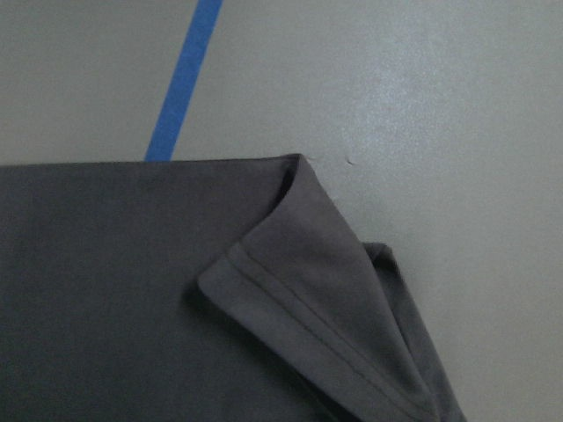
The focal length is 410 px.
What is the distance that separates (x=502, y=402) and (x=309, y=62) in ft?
0.559

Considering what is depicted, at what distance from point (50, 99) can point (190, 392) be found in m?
0.127

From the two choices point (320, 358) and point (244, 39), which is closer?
point (320, 358)

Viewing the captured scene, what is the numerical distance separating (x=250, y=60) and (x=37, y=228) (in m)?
0.109

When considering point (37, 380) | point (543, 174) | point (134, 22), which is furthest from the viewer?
point (543, 174)

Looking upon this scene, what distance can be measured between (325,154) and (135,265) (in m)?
0.090

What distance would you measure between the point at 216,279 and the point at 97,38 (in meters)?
0.111

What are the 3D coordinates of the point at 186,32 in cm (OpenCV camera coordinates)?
(-4.1, -7.6, 17.4)

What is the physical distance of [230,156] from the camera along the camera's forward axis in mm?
170

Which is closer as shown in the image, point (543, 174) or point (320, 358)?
point (320, 358)

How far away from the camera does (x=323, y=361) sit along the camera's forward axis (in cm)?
15.7

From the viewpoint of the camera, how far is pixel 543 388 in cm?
17.9

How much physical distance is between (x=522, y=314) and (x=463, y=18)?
141mm

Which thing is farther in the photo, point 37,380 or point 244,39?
point 244,39

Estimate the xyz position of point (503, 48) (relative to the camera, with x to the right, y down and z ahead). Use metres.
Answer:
(0.107, -0.078, 0.197)

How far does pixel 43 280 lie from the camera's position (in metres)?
0.151

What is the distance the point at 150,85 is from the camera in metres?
0.169

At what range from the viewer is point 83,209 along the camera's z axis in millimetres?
158

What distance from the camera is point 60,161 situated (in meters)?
0.160

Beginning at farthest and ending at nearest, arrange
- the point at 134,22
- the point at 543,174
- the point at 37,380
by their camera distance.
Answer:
the point at 543,174 > the point at 134,22 > the point at 37,380

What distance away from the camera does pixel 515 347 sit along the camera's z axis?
17.9 centimetres

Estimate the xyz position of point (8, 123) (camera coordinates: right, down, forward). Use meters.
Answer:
(-0.107, -0.034, 0.158)

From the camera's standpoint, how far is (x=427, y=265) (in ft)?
0.582
